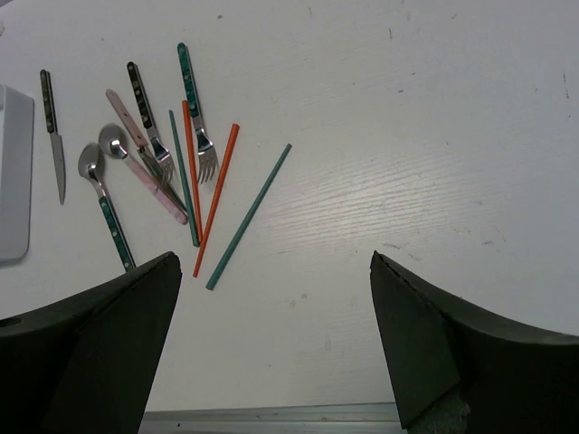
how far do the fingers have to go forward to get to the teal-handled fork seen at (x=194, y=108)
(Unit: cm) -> 30.6
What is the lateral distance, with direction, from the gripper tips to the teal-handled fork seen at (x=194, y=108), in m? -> left 0.114
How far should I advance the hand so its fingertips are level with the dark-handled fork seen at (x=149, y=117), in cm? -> 31.9
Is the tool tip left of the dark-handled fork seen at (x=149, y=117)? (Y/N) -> N.
